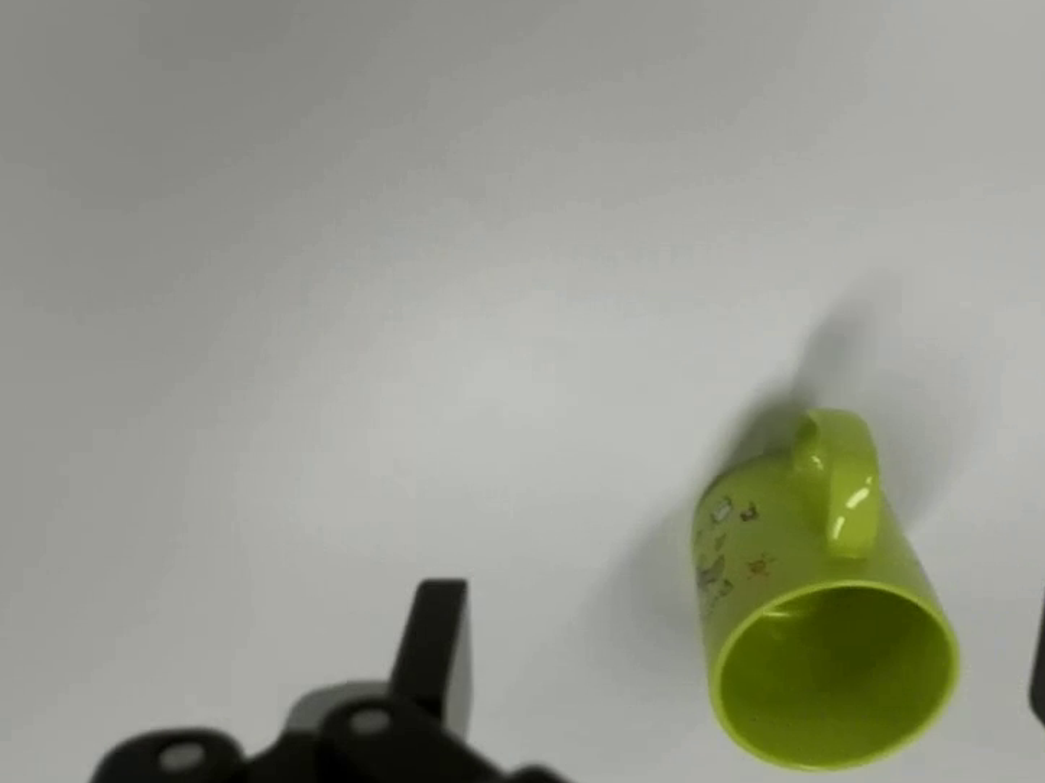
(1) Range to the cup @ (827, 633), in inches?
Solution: Estimated at 17.1in.
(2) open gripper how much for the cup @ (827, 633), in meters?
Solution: Roughly 0.078m.
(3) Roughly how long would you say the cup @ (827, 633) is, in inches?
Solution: Best guess, 4.8in.
